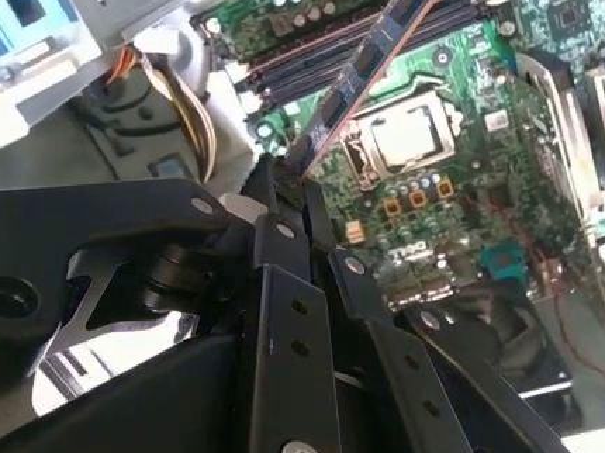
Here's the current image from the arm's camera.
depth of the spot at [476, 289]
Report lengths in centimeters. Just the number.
36.3
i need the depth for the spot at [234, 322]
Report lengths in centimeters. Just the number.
9.6
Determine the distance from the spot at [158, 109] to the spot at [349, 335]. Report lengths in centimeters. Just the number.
30.3
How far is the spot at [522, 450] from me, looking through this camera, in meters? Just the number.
0.093
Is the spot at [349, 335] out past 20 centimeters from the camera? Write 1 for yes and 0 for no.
0
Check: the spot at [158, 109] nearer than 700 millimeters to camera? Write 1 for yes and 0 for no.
1
